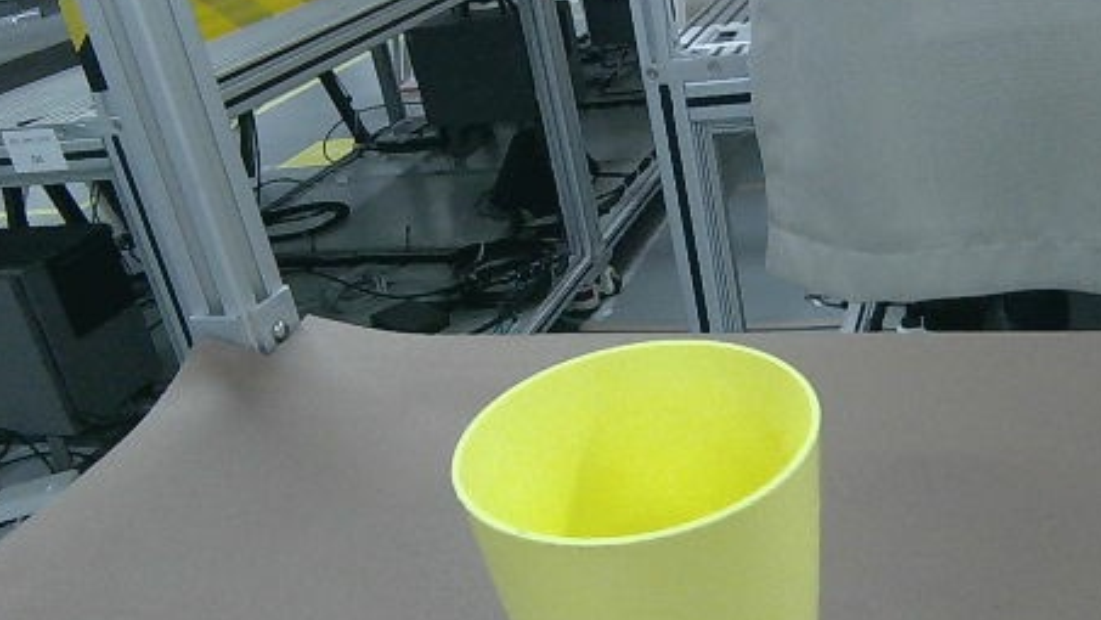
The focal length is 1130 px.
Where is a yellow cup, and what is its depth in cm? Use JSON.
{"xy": [635, 482], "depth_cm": 28.6}
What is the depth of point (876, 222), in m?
1.009
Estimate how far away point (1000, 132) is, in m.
0.955
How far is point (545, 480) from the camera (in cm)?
27.1
